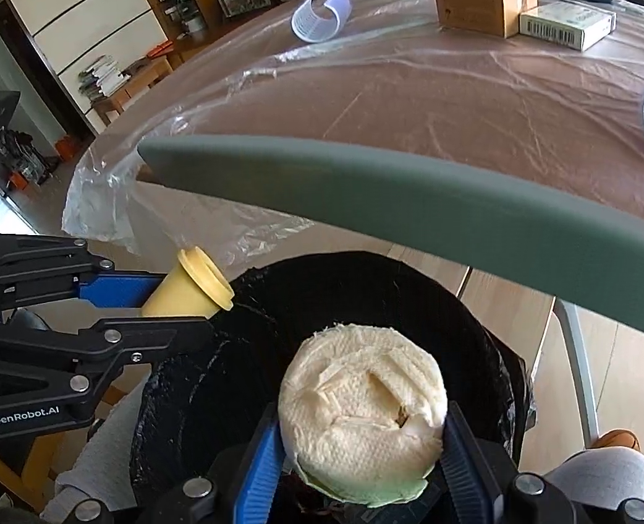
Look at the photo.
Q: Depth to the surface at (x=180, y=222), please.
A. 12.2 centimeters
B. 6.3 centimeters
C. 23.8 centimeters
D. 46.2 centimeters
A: D.
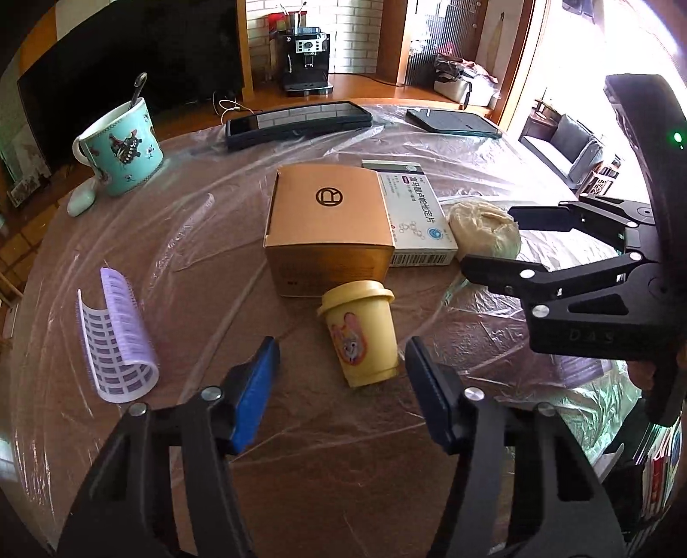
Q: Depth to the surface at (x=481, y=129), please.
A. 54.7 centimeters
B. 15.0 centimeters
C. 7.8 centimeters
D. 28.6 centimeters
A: D.
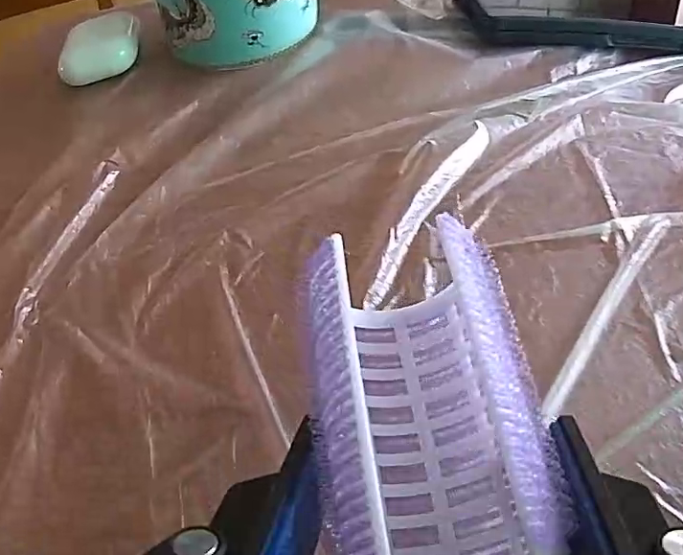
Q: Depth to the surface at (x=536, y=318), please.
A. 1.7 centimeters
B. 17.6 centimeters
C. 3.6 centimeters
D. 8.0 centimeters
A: B.
